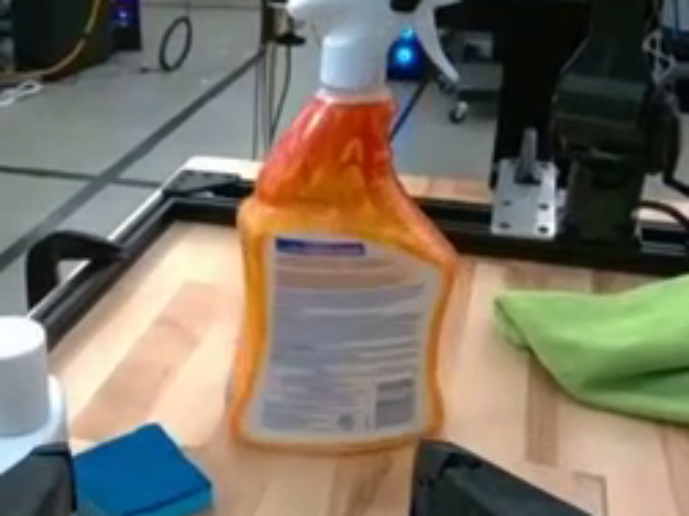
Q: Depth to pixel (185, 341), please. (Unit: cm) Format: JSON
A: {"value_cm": 62.1}
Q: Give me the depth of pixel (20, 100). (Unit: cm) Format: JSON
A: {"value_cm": 429.2}
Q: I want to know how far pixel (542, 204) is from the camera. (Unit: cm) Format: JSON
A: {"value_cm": 83.2}
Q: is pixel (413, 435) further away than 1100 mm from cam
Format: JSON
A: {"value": false}
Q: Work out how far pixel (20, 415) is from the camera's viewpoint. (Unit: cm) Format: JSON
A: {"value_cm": 23.9}
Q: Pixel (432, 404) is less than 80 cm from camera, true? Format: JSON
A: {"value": true}
